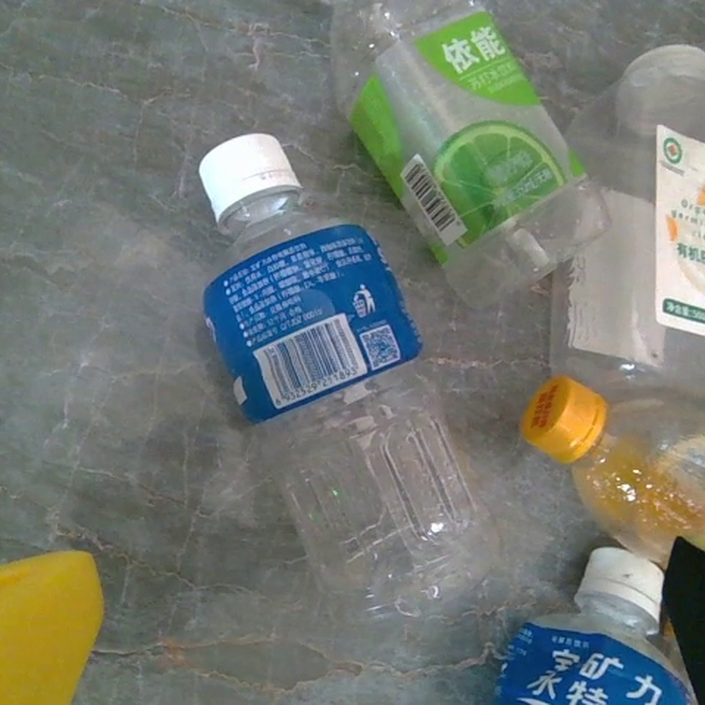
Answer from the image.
Looking at a transparency of this image from its reverse side, is the green-labelled bottle near (476,140) to the right or left?

Left.

The green-labelled bottle near (476,140) lands on which side, left or right, if the image is flipped top-to-bottom?

Right.

Is the claim 'the yellow-capped orange drink near (674,478) is not on the right side of the photo' correct?

No.

Of the gripper's left or right sides in the wrist camera view, which one has the yellow-capped orange drink near (674,478)?

Right.

